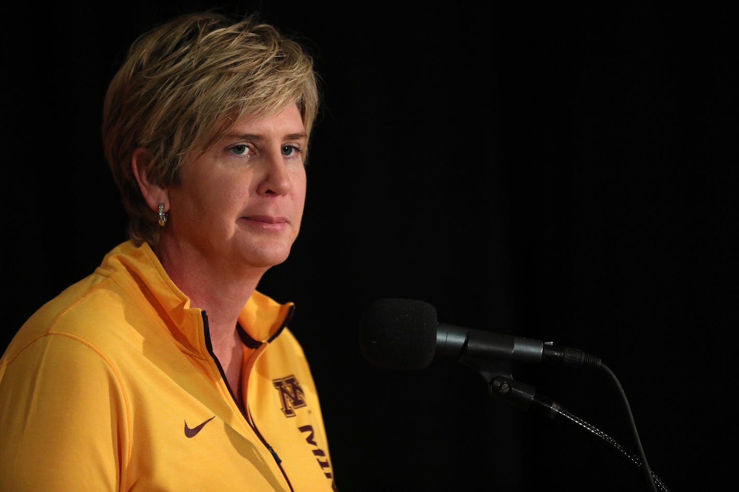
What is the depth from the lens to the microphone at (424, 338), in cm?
427.5
